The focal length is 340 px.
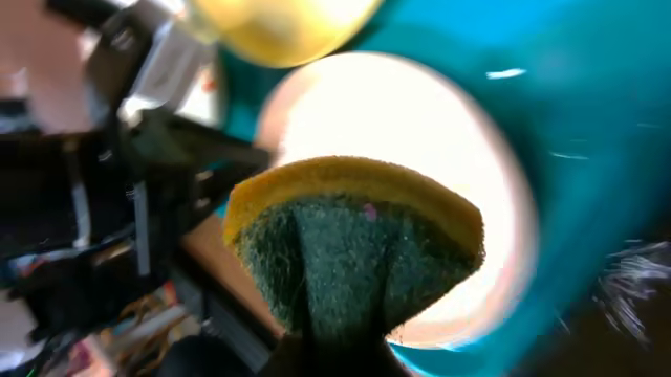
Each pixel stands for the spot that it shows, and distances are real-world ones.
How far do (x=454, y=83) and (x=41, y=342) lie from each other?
0.425 m

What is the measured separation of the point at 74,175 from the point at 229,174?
3.47 inches

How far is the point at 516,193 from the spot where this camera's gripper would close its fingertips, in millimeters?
117

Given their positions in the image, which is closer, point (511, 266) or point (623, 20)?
point (623, 20)

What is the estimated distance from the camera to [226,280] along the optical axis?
0.400 meters

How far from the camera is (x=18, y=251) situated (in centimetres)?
16.0

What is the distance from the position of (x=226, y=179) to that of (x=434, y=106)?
140 mm

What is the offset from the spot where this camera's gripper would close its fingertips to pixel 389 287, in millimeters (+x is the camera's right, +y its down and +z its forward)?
(12, -14, -23)

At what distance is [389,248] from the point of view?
0.069 m

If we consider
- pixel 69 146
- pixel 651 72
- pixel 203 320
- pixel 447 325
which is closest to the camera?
pixel 651 72

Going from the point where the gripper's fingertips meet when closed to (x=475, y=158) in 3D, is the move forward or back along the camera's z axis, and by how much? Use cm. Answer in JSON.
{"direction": "forward", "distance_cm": 7.7}

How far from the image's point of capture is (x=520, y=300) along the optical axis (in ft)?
0.598

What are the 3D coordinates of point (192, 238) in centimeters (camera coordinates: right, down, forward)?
(-17.4, 6.4, 42.2)

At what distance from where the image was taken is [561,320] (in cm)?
17.3

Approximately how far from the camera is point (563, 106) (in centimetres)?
14.5

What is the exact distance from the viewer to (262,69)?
24.8cm

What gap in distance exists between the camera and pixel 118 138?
0.532ft

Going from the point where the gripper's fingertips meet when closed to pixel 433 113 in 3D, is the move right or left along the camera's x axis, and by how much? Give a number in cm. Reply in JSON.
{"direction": "right", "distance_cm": 5.3}

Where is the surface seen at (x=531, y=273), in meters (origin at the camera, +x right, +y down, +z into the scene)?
(0.103, 0.045, 0.175)

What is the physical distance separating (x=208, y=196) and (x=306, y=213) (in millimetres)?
165

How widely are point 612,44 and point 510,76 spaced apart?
0.120ft

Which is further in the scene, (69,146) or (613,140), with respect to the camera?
(69,146)

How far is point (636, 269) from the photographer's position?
146mm

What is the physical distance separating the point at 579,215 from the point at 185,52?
0.637 feet

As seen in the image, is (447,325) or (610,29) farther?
(447,325)

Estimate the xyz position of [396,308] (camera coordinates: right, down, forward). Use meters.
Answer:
(0.014, 0.026, 0.073)

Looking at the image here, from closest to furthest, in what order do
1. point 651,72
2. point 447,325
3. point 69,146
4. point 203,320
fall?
1. point 651,72
2. point 69,146
3. point 447,325
4. point 203,320
